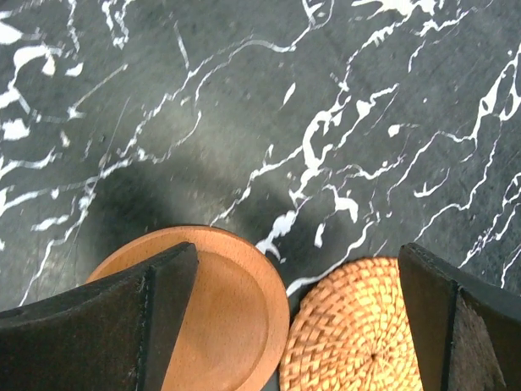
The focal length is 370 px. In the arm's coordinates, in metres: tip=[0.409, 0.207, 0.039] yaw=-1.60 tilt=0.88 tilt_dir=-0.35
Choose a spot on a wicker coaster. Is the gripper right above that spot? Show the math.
Wicker coaster: pixel (348, 364)
Where the gripper would land: (276, 241)
Offset right in the picture ≈ 0.038 m
Offset up in the picture ≈ -0.066 m
Picture right, in the arm's axes = (cos(yaw), sin(yaw)) = (cos(-1.60), sin(-1.60)) = (-0.029, -1.000)
Picture up, in the arm's axes = (-sin(yaw), cos(yaw)) = (1.000, -0.029)
Move = offset right * picture right + offset up * picture up = 0.038 * (-0.029, -1.000) + (-0.066) * (1.000, -0.029) = (-0.067, -0.036) m
Target = tip + move = (0.409, 0.207) + (-0.067, -0.036) = (0.342, 0.171) m
Distance to move = sqrt((-0.067)^2 + (-0.036)^2) = 0.076 m
Lined up (within 0.02 m)? 0.076 >= 0.02, so no
